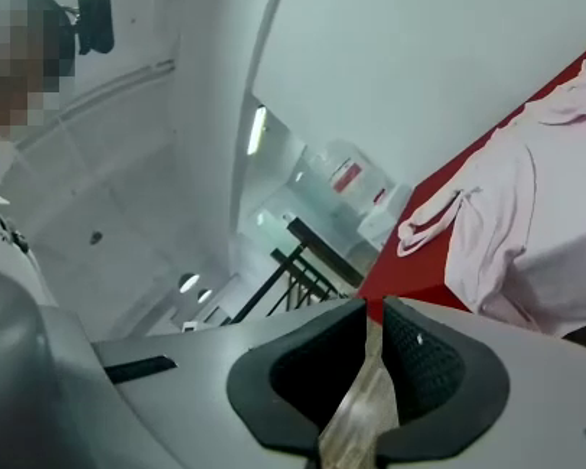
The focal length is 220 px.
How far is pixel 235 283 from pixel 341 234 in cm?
338.3

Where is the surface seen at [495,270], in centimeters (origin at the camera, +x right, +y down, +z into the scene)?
(32.2, 7.8, 26.2)

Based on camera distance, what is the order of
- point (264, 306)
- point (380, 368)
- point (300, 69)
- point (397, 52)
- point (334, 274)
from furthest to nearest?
point (264, 306), point (334, 274), point (380, 368), point (300, 69), point (397, 52)

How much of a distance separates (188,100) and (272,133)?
156.0cm

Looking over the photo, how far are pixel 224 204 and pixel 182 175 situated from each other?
118.3 cm

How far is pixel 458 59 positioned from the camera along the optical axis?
0.527 m

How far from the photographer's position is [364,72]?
0.867 metres

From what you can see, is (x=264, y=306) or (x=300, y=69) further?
(x=264, y=306)

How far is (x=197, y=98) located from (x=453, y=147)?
2.460 metres

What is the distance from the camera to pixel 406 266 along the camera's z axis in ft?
1.947

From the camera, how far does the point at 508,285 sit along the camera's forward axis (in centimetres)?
25.4

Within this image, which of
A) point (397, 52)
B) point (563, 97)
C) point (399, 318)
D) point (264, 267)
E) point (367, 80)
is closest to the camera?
point (399, 318)

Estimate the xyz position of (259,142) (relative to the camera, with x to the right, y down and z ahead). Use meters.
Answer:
(-0.678, -1.626, 3.851)

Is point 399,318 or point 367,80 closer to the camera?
point 399,318

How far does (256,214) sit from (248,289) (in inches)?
87.54

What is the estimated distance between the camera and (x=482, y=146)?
1.955 feet

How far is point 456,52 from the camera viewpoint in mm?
512

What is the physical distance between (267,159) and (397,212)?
137.74 inches

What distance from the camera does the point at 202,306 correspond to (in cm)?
595.6

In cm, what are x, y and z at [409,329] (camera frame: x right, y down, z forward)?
(4.4, 4.1, 7.9)

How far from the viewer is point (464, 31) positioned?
0.433 m

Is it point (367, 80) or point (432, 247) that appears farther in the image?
point (367, 80)

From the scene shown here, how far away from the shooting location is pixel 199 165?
313.4 centimetres
